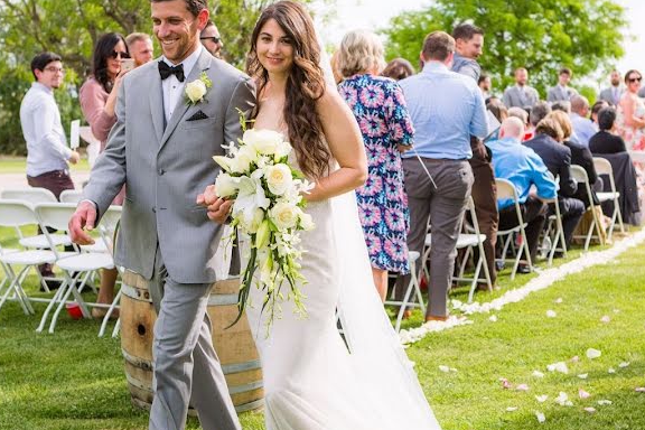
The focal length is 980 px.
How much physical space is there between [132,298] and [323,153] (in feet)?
5.78

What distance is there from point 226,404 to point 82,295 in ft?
16.3

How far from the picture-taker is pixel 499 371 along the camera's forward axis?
6093 millimetres

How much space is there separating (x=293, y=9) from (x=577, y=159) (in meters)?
7.82

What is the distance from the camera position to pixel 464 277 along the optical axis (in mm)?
9464

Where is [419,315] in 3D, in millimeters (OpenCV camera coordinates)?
(786, 812, 7921)

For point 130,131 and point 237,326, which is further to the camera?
point 237,326

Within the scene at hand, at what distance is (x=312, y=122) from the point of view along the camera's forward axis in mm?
3894

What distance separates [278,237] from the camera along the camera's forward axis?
360 centimetres

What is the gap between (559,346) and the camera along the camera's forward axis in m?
6.64

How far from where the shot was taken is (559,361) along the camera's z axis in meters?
6.28

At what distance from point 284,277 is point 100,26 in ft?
54.7

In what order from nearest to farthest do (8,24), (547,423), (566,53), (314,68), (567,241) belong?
(314,68) → (547,423) → (567,241) → (8,24) → (566,53)

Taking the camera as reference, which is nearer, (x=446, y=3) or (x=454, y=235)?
(x=454, y=235)

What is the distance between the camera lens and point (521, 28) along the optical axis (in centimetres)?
5170

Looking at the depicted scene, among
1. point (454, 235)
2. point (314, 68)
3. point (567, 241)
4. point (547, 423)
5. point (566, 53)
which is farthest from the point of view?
point (566, 53)

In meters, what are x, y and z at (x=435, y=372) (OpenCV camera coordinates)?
(0.70, 0.98, 6.11)

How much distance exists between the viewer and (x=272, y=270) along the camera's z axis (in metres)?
3.63

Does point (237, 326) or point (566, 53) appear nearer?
point (237, 326)

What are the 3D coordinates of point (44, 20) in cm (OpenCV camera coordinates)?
(-542, -379, 1919)

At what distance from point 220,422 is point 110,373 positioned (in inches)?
88.1

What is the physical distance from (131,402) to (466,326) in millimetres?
2795

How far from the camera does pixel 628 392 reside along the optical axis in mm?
5495
